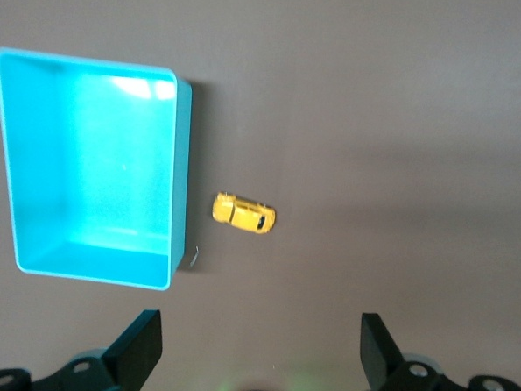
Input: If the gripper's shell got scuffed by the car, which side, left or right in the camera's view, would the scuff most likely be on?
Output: left
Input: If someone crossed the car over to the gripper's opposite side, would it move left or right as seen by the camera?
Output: right
